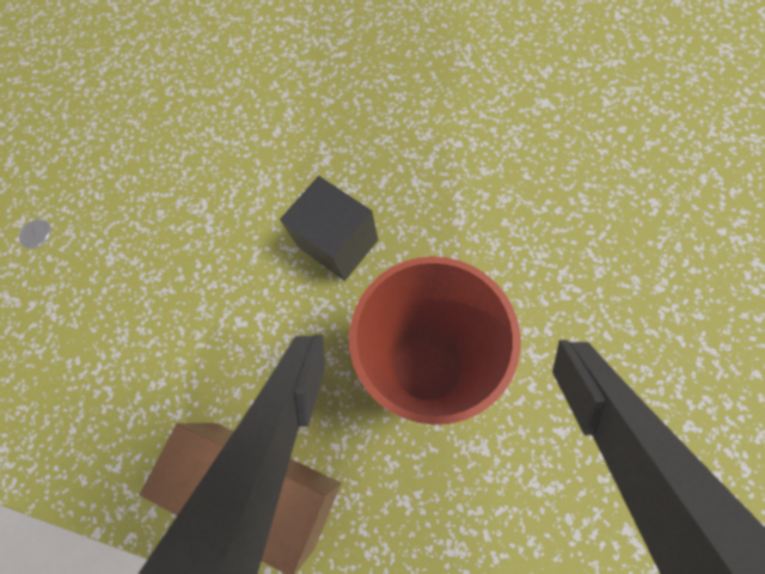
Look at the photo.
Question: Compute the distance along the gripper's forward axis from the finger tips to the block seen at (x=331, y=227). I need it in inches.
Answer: approx. 5.4 inches

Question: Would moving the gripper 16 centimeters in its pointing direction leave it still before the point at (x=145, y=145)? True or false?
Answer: true

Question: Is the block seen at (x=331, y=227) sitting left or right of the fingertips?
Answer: left

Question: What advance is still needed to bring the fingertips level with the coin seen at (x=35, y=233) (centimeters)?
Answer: approx. 18.4 centimeters

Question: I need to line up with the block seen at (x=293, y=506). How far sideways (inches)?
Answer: 2.3 inches to the left

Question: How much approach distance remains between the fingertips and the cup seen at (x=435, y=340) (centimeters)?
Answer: approx. 12.3 centimeters

